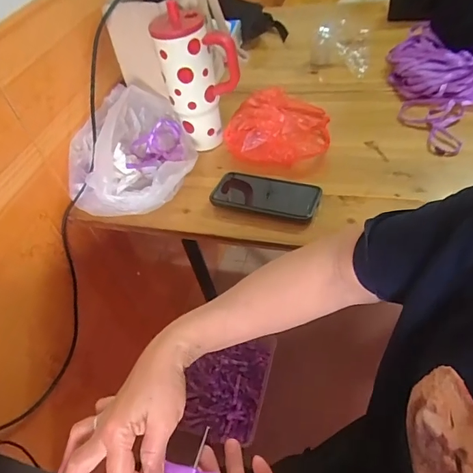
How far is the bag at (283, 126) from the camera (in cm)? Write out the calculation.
Edges: (224, 131), (329, 130)
Real size ≈ 18.8 cm
Apparent size = √((329 − 224)² + (131 − 130)²) = 105 px
Focal length ≈ 400 px
Distance from the camera = focal length × real size / apparent size = 400 × 18.8 / 105 = 71.6 cm
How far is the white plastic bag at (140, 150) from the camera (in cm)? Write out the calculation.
Edges: (132, 84), (132, 215)
Real size ≈ 22.5 cm
Apparent size = 215 − 84 = 131 px
Distance from the camera = focal length × real size / apparent size = 400 × 22.5 / 131 = 68.7 cm
